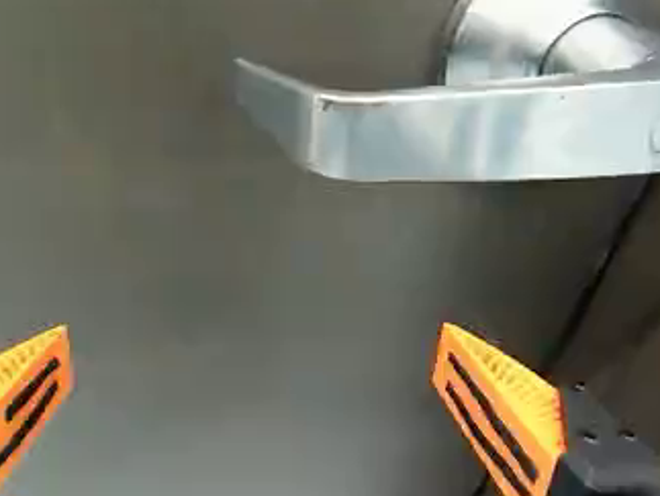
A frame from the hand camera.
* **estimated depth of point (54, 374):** 158 mm
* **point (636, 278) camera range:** 261 mm
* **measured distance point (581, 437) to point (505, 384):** 24 mm
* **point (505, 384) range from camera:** 154 mm
